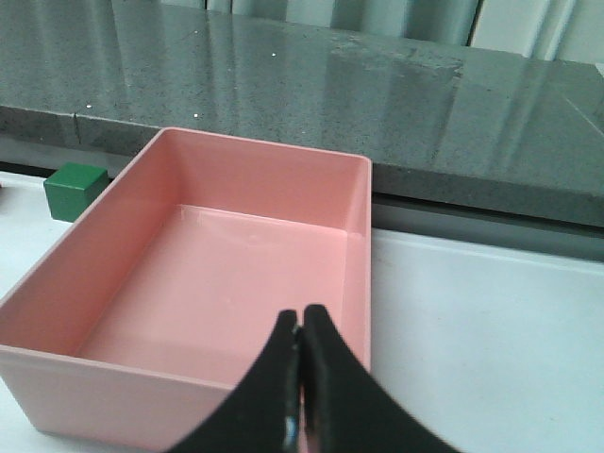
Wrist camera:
The distance between the lens and the pink bin at column 227, row 284 is 0.476 metres.
Judging by eye, the point at column 506, row 393 is 0.410 metres from the camera.
From where the picture was taken, the point at column 388, row 253 is about 0.554 metres away.
The depth at the point at column 473, row 306 is 0.497 metres.
Seen from the camera, the point at column 310, row 209 lies at a depth of 0.566 metres.
The point at column 364, row 26 is at a depth of 1.097 metres.
